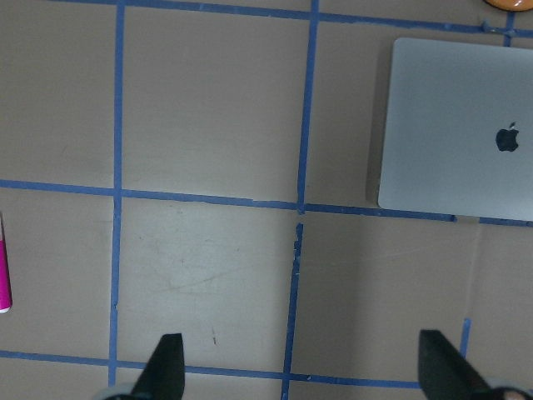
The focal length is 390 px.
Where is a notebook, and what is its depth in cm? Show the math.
Location: (458, 143)
Edges: (454, 214), (470, 44)
Size in the image = sqrt((470 - 454)^2 + (214 - 44)^2) = 171 px
True size ≈ 21.5 cm
Distance from the camera = focal length * true size / size in the image = 390 * 21.5 / 171 = 49.0 cm
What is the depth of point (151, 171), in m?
0.51
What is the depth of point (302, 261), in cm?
52.3
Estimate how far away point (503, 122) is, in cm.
49.0
